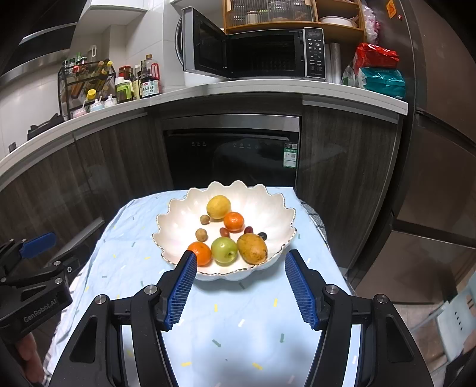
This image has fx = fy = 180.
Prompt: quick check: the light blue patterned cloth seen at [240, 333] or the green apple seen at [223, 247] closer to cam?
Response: The light blue patterned cloth.

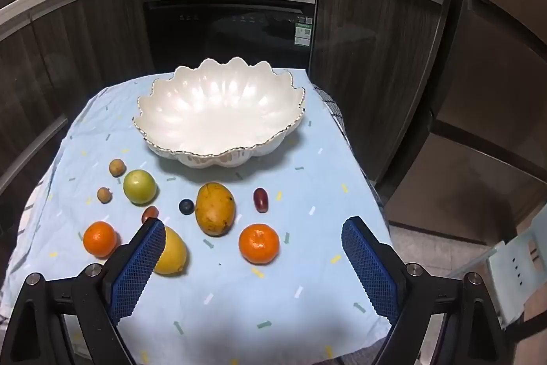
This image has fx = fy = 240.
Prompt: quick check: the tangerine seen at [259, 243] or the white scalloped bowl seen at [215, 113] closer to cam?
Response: The tangerine.

